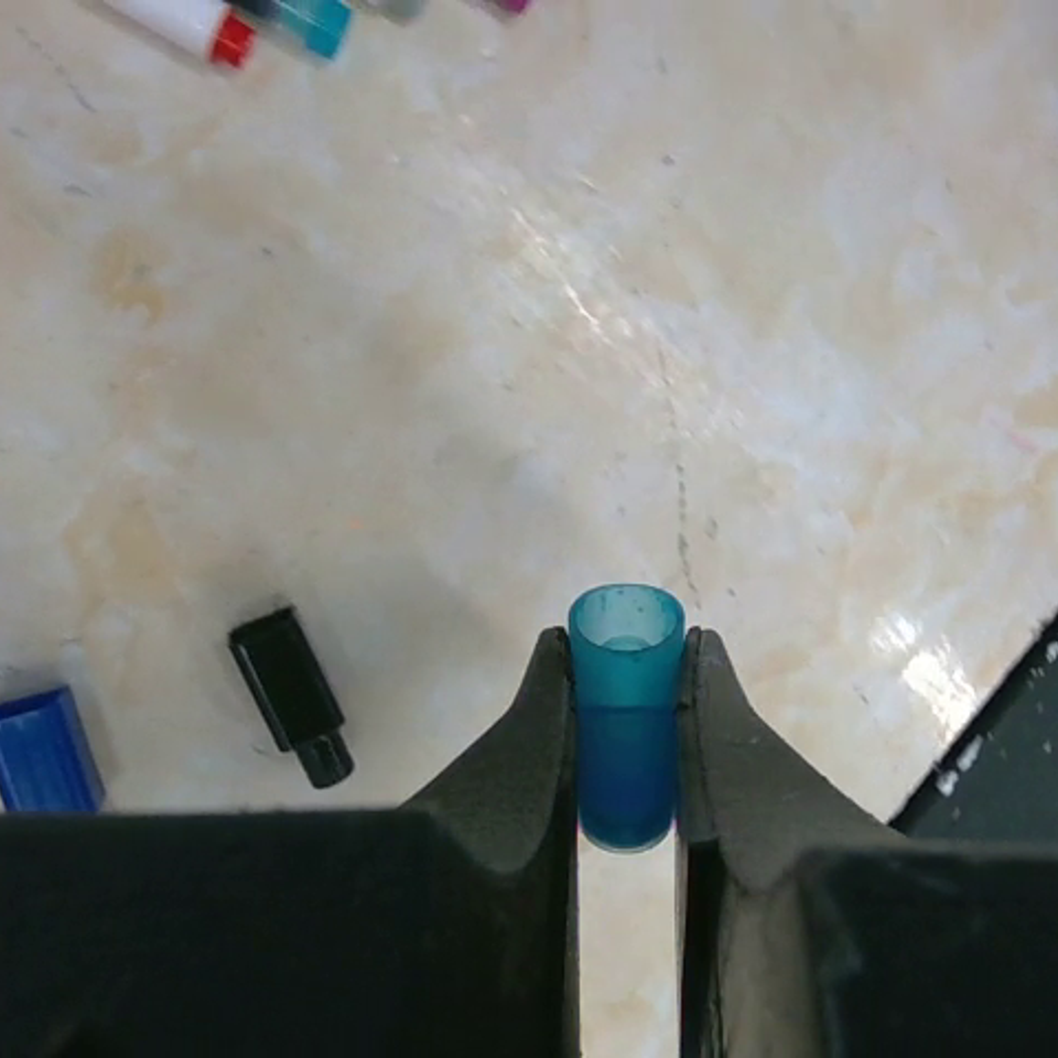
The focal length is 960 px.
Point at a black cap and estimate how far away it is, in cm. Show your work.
Pixel: (283, 673)
Edge pixels: (257, 620), (335, 783)
Apparent size = sqrt((335 - 257)**2 + (783 - 620)**2) = 181 px
True size ~ 3.5 cm
Depth = focal length * true size / apparent size = 960 * 3.5 / 181 = 18.6 cm
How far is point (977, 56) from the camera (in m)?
0.22
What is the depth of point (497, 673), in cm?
20.0
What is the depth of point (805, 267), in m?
0.21
